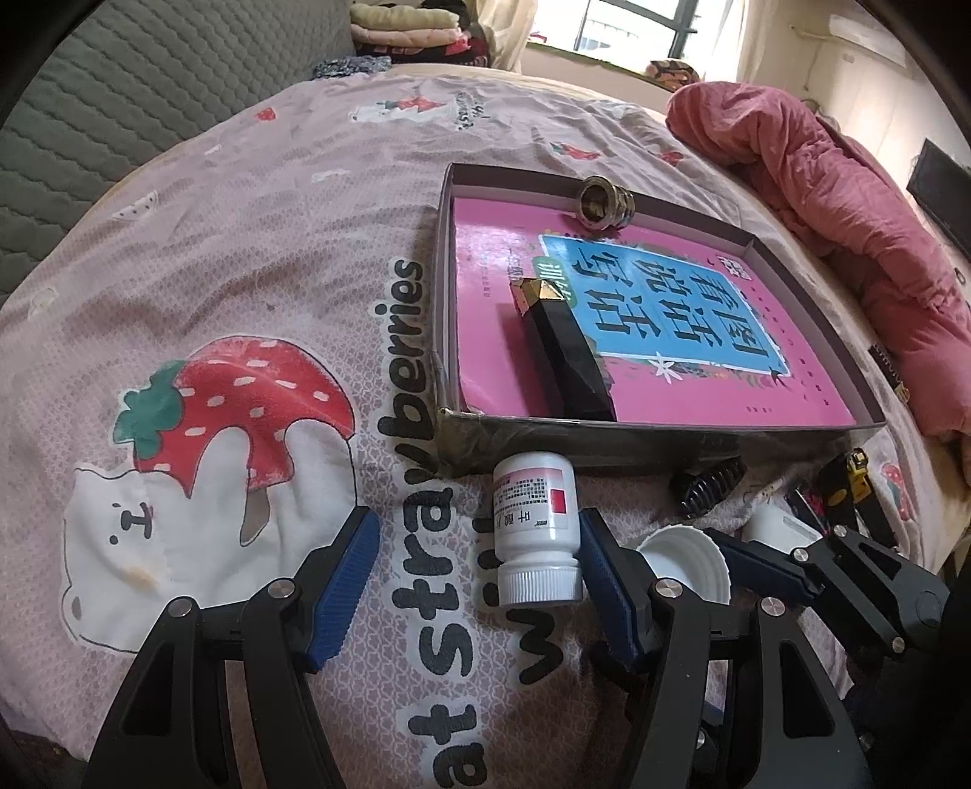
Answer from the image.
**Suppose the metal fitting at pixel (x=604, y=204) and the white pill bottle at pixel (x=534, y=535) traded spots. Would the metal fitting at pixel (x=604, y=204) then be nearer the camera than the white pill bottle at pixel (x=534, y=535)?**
yes

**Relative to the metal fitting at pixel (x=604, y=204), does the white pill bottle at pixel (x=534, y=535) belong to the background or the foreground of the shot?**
the foreground

